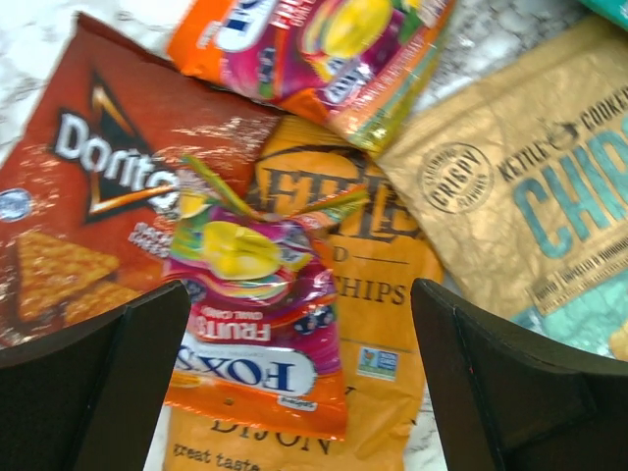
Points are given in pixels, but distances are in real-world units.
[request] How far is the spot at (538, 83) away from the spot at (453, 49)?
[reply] About 2.4 inches apart.
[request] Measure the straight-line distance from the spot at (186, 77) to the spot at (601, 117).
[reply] Around 10.8 inches.
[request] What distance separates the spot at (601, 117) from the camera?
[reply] The depth is 9.6 inches.
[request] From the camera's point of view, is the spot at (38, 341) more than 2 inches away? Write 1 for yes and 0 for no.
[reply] 1
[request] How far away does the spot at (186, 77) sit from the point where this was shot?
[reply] The spot at (186, 77) sits about 10.3 inches away.
